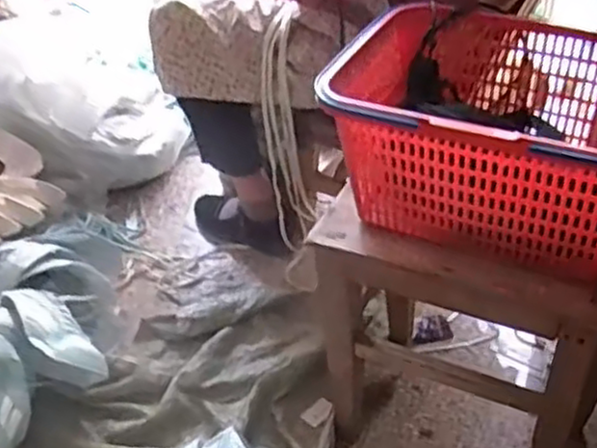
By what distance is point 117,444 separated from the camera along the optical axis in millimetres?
1053

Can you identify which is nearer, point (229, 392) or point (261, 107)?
point (229, 392)

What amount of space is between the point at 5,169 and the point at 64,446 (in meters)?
0.61

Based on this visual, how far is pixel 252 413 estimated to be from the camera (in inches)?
42.89

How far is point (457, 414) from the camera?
1.05 metres

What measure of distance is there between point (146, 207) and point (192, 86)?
0.40m

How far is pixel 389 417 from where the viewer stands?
1060 millimetres

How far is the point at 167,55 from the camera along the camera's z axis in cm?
123.9

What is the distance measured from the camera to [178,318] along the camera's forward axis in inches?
49.32

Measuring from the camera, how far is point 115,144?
1430 millimetres

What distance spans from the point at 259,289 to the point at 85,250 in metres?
0.31

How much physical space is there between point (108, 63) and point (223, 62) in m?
0.57

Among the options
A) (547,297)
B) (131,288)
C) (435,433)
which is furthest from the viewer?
(131,288)

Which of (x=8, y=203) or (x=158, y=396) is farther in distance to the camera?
(x=8, y=203)

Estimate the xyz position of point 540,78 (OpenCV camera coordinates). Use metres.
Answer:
(0.281, -0.168, 0.817)

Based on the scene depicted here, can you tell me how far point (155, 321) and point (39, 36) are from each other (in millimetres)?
852

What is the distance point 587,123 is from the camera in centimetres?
78.3

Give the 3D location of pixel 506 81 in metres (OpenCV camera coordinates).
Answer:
(0.247, -0.168, 0.836)

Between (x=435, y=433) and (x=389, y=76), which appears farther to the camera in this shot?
(x=435, y=433)

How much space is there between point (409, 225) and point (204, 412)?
0.51 m

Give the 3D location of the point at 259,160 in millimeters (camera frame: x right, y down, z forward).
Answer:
(-69, -114, 1316)

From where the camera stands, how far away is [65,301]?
1.21 m

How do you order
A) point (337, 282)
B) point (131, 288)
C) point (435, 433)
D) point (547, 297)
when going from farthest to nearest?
point (131, 288)
point (337, 282)
point (435, 433)
point (547, 297)
